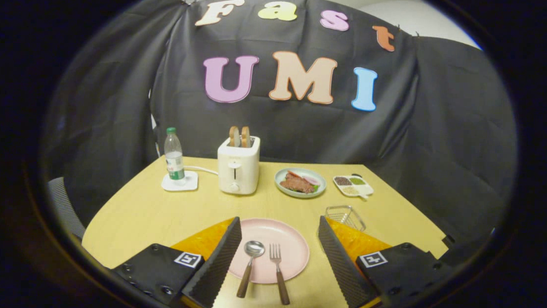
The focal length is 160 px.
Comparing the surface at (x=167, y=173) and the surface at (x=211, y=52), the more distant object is the surface at (x=211, y=52).
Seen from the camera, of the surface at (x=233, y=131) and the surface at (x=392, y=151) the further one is the surface at (x=392, y=151).
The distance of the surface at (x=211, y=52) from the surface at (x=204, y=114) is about 41.0 cm.
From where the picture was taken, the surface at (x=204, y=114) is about 78.3 cm away.
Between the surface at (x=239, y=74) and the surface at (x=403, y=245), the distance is 87.9 cm.
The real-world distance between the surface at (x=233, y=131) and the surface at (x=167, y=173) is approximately 35.4 cm.
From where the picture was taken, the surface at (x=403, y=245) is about 5.8 cm away.
